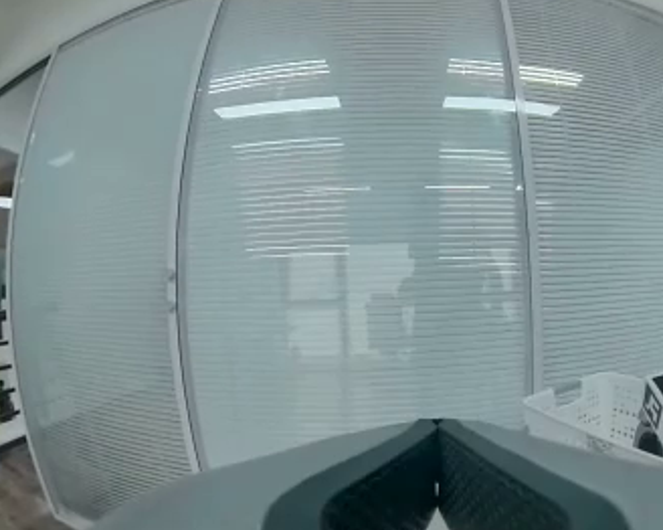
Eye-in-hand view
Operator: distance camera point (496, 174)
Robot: 81.4 cm
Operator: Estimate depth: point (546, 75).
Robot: 78.8 cm
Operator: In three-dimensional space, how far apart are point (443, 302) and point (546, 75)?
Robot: 88.7 cm
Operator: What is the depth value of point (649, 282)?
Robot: 64.6 cm
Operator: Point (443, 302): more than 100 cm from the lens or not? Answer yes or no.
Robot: no
